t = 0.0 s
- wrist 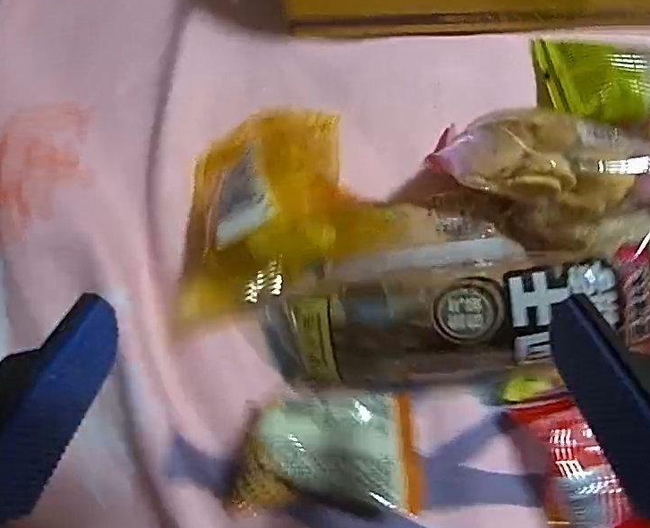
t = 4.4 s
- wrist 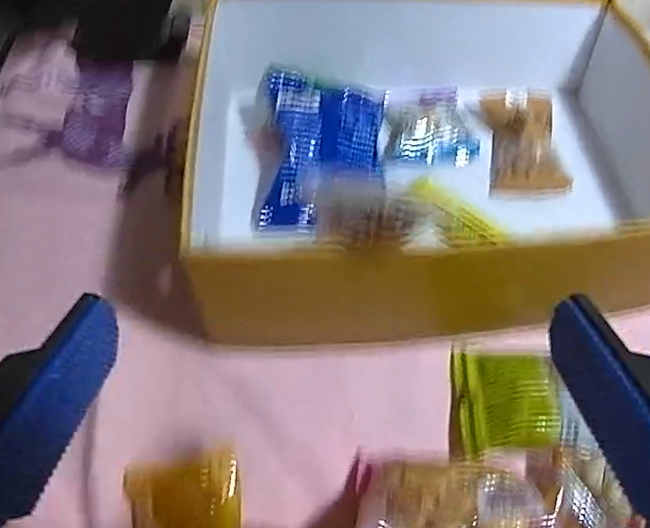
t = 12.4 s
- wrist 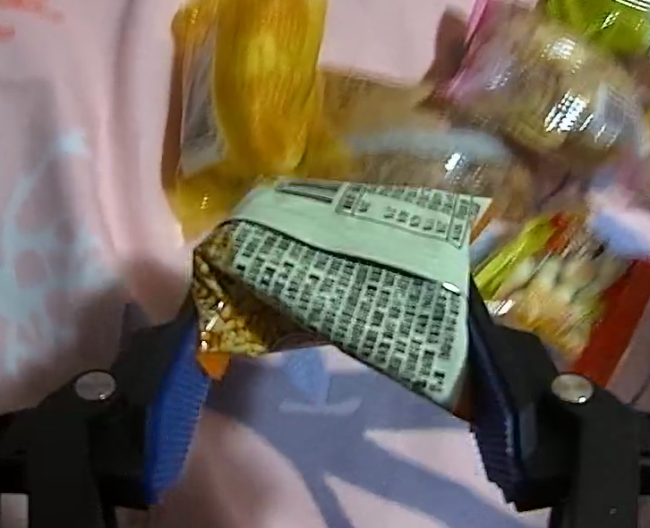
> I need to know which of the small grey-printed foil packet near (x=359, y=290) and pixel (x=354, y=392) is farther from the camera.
pixel (x=354, y=392)
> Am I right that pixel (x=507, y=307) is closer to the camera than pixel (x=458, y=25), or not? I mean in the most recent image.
yep
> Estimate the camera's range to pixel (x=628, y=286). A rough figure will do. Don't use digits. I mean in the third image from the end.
seven inches
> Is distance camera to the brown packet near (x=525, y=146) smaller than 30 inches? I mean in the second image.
yep
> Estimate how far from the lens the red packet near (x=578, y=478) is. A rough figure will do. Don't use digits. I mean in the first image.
eight inches
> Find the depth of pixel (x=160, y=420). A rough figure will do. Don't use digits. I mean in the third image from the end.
nine inches
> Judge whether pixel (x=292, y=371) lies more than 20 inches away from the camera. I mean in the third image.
nope
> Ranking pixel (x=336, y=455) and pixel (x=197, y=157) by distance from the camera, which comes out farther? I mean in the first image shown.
pixel (x=197, y=157)
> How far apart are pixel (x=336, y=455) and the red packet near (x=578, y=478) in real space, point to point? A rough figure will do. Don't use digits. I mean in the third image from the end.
four inches
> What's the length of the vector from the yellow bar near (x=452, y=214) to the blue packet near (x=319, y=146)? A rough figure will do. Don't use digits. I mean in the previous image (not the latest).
four inches
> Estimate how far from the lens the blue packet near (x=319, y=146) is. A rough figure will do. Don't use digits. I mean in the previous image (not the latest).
fifteen inches
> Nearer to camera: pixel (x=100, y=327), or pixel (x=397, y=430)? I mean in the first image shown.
pixel (x=100, y=327)
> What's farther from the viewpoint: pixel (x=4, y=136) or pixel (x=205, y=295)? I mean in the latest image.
pixel (x=4, y=136)
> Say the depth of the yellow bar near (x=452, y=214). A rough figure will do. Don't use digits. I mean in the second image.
fifteen inches
